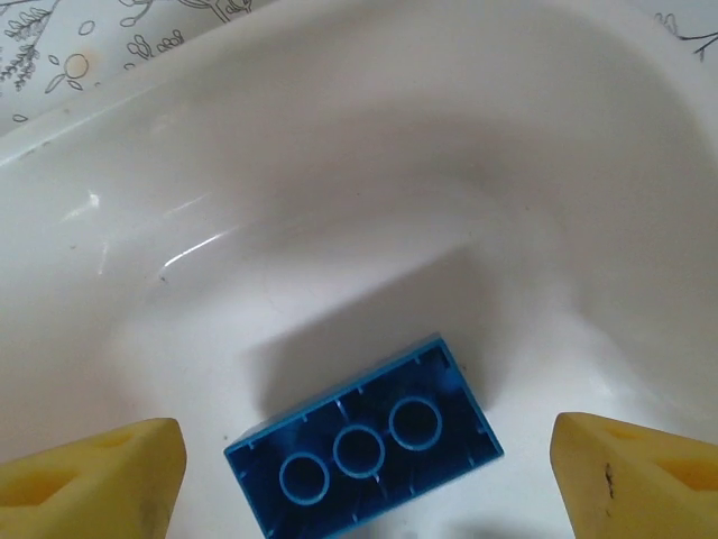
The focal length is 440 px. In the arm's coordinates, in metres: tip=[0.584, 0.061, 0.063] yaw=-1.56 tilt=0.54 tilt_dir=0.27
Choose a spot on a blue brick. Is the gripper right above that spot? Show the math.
Blue brick: pixel (365, 445)
Where the gripper would land: (378, 415)
Offset right in the image: about -0.004 m
Offset up in the image: about -0.008 m
Image right, in the arm's axes = (cos(yaw), sin(yaw)) = (cos(-1.56), sin(-1.56)) = (0.011, -1.000)
Image up, in the arm's axes = (-sin(yaw), cos(yaw)) = (1.000, 0.011)
Move = offset right * image right + offset up * image up = -0.004 * (0.011, -1.000) + (-0.008) * (1.000, 0.011) = (-0.008, 0.004) m
Goal = tip + move = (0.584, 0.061) + (-0.008, 0.004) = (0.576, 0.065) m
Distance to move = sqrt((-0.008)^2 + 0.004^2) = 0.009 m
Lined up (within 0.02 m)? 0.009 < 0.02, so yes
